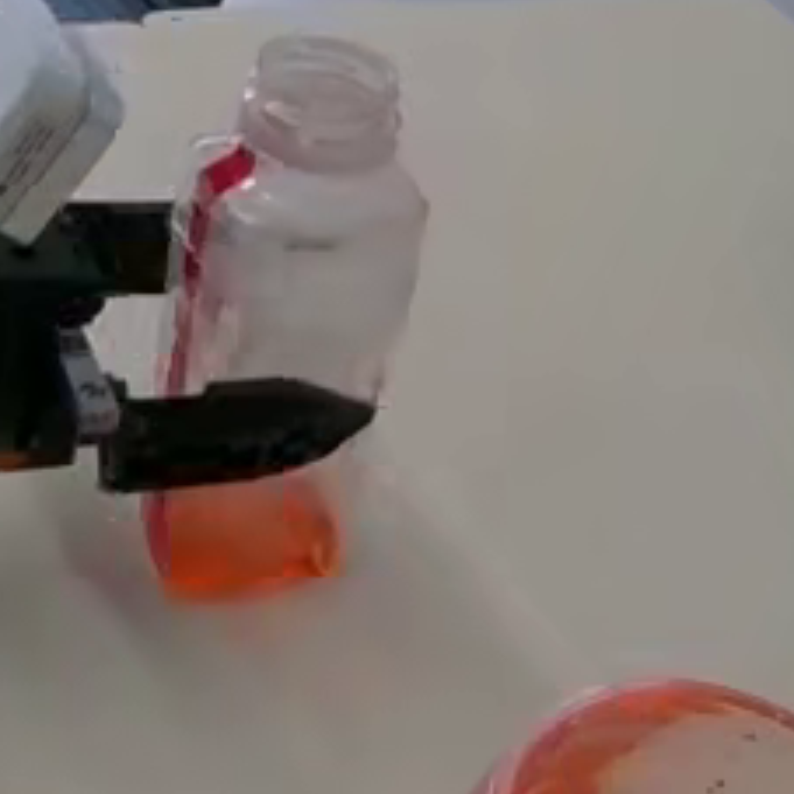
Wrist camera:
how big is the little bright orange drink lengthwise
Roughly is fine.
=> 56 millimetres
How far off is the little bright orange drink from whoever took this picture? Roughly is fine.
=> 397 millimetres
